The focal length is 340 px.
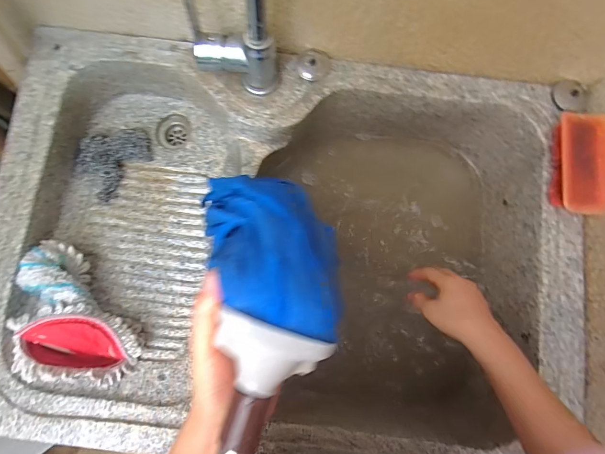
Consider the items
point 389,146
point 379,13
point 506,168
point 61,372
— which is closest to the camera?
point 61,372

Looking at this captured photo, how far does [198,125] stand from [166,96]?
0.075 m

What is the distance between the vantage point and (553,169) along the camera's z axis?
49.0 centimetres

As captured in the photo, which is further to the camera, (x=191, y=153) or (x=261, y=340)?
(x=191, y=153)

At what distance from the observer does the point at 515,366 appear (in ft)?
1.190

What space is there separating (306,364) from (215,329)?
0.072m

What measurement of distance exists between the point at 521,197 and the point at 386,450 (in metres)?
0.395

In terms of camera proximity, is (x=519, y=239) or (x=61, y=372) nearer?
(x=61, y=372)

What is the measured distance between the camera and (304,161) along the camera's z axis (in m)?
0.606

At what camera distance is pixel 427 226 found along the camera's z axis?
607 mm

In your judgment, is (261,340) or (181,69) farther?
(181,69)

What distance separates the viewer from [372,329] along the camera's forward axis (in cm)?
56.7

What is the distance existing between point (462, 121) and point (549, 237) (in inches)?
8.17

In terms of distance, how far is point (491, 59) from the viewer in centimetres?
48.8

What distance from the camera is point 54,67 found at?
1.479 ft

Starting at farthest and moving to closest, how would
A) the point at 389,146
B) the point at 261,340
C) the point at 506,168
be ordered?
1. the point at 389,146
2. the point at 506,168
3. the point at 261,340

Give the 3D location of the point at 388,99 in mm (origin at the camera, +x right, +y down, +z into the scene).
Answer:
(119, -180, 520)

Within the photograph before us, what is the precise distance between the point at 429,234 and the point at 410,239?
0.101ft

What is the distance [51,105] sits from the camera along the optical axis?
448mm

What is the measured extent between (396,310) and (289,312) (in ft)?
1.314

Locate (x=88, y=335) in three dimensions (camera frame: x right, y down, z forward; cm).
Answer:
(-26.5, 13.5, 38.8)

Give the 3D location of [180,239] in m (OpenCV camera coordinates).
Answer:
(-0.188, 0.019, 0.501)

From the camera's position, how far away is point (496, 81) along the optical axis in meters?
0.516
